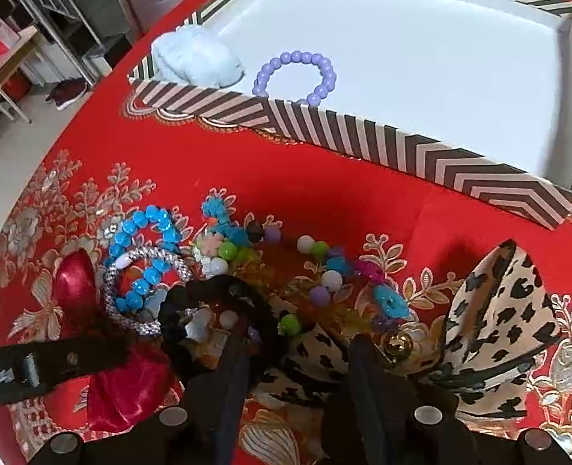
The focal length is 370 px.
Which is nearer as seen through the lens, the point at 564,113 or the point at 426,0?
the point at 564,113

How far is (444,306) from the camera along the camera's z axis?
0.160 meters

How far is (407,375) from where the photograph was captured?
132mm

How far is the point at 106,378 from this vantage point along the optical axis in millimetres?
165

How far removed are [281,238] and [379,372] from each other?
4.73 inches

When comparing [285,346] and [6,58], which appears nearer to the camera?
[285,346]

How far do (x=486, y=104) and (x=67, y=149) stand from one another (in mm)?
359

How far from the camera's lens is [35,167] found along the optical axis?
1719 millimetres

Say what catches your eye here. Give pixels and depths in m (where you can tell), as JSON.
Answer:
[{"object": "purple bead bracelet", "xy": [297, 76]}, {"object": "pale blue fluffy scrunchie", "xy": [196, 61], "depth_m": 0.256}]

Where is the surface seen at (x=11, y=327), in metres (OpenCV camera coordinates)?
(-0.219, 0.072, 0.228)

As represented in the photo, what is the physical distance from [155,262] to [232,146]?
0.094 meters

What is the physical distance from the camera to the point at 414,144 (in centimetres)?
16.9

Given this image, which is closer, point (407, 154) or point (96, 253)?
point (407, 154)

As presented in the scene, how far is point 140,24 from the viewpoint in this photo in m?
0.900

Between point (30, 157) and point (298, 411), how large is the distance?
90.92 inches

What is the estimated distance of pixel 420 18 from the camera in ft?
0.875

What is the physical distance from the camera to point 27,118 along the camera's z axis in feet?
6.688

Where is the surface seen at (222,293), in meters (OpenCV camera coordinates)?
(-0.028, 0.027, 0.163)
